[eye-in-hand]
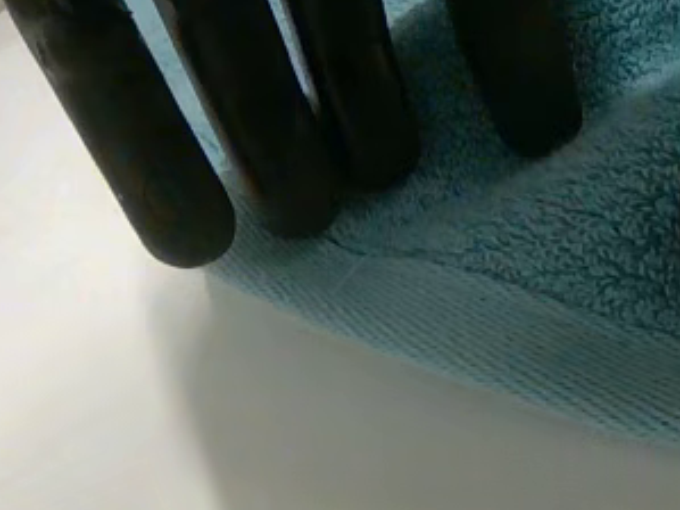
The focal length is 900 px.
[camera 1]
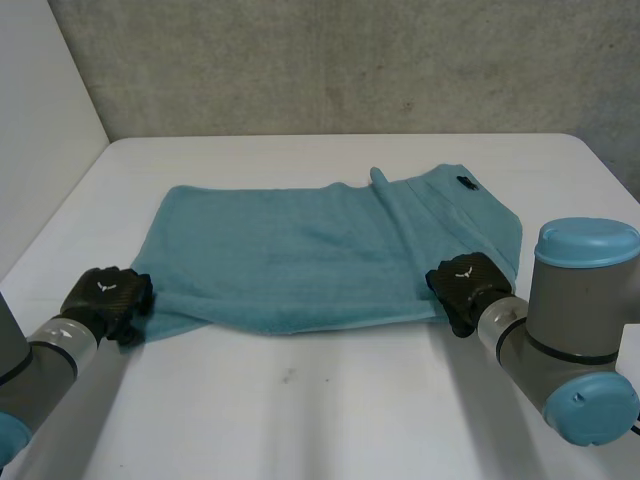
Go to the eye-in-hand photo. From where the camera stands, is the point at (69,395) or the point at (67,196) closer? The point at (69,395).
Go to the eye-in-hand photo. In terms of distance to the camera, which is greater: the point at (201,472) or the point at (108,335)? The point at (108,335).
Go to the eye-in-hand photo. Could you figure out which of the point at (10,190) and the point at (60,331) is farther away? The point at (10,190).
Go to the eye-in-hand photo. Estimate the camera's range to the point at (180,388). 15.6 cm.
